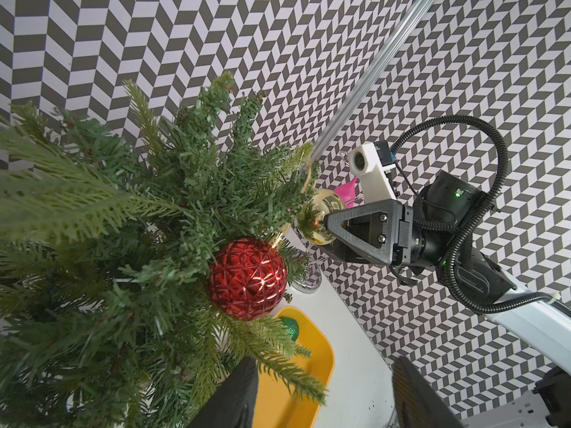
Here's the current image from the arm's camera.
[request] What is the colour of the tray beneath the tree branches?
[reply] The tray is yellow-orange.
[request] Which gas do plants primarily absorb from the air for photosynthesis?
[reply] Carbon dioxide
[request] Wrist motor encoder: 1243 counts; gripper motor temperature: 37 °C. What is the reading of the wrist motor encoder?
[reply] 1243 counts
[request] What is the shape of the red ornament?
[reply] Round, like a ball
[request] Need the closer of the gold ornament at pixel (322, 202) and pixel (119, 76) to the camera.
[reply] gold ornament at pixel (322, 202)
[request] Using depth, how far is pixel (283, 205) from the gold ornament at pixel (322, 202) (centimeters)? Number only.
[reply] 9.4
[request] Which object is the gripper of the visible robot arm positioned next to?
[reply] The gripper is next to a gold ornament at the tree.
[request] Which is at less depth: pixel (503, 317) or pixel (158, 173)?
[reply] pixel (158, 173)
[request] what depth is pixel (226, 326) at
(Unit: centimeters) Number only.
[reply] 18.4
